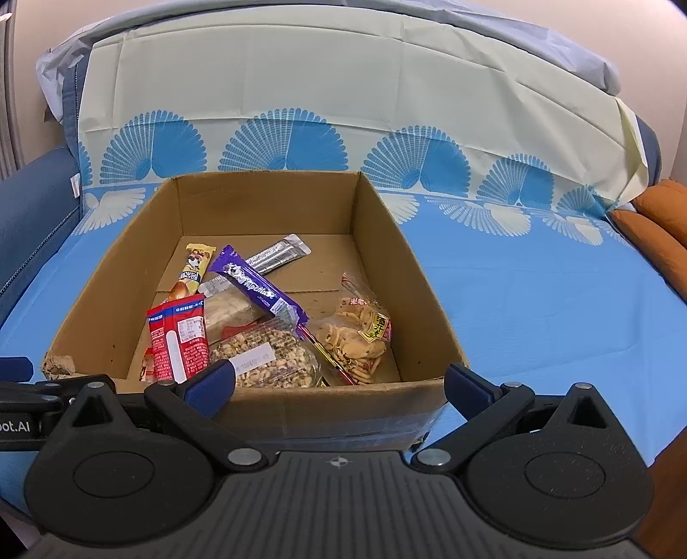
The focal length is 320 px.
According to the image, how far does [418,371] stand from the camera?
24.7 cm

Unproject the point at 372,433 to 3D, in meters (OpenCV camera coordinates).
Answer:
(0.021, 0.096, 0.197)

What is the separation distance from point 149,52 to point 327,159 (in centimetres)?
49.1

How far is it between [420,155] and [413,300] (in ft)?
1.706

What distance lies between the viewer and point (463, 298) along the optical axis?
1.419 ft

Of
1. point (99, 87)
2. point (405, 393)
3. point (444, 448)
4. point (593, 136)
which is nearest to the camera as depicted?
point (444, 448)

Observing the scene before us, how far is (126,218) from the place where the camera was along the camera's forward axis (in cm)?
54.7

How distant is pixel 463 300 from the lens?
430 mm

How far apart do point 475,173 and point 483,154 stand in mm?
53

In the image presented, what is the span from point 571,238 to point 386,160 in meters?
0.498

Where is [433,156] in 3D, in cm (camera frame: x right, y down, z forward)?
(21.3, -29.9, 66.7)

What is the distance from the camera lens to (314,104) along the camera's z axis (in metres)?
0.585

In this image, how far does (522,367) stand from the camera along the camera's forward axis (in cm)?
34.1

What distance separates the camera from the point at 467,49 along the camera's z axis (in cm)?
54.9

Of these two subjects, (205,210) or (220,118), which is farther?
(220,118)

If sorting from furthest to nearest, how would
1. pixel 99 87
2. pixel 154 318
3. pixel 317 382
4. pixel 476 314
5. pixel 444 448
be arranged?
pixel 99 87
pixel 476 314
pixel 154 318
pixel 317 382
pixel 444 448

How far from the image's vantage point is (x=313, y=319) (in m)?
0.342

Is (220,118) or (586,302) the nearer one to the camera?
(586,302)

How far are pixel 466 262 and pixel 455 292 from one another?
8.9 centimetres

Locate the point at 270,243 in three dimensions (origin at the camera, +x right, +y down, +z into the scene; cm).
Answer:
(-10.1, -6.4, 45.5)

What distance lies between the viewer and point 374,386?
0.555 ft

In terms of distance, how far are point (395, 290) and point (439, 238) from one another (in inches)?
11.58

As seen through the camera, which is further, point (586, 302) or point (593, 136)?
point (593, 136)
